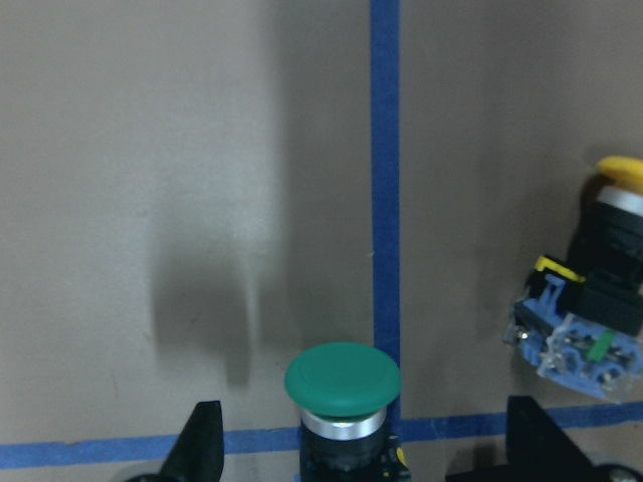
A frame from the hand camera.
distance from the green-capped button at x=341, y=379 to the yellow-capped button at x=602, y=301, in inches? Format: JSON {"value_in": 3.4}
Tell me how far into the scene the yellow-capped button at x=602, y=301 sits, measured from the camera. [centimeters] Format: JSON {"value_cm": 14.6}
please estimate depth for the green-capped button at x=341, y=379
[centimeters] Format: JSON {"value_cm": 14.9}
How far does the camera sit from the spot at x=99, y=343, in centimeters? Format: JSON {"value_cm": 16.5}
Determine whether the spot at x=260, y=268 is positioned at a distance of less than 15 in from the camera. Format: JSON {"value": true}
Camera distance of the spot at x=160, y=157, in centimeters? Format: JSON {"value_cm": 15.4}
